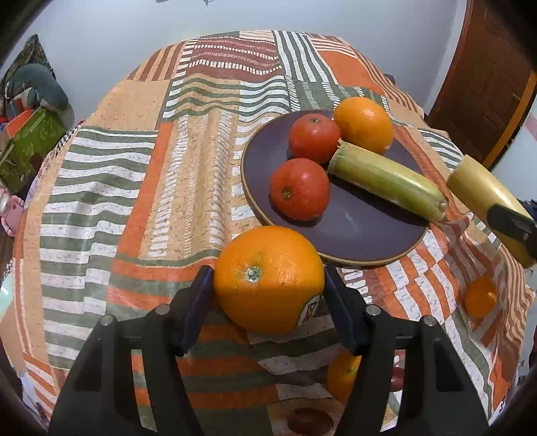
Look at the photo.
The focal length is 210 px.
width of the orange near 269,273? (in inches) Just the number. 2.3
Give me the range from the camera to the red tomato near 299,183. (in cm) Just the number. 13.9
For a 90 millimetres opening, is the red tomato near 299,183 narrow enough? Yes.
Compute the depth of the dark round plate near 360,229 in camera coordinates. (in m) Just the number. 0.159
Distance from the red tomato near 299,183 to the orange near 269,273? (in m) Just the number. 0.069
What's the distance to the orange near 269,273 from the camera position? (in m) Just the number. 0.096
